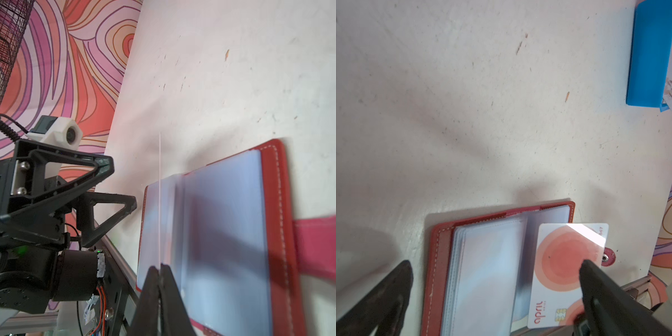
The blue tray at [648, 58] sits 236 millimetres from the camera.
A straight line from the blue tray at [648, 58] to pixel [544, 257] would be 254 millimetres long.
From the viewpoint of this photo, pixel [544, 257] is 168 millimetres away.
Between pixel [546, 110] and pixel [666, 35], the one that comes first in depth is pixel [546, 110].
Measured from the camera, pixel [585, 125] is 205 millimetres away.
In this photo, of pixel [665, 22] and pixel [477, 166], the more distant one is pixel [665, 22].
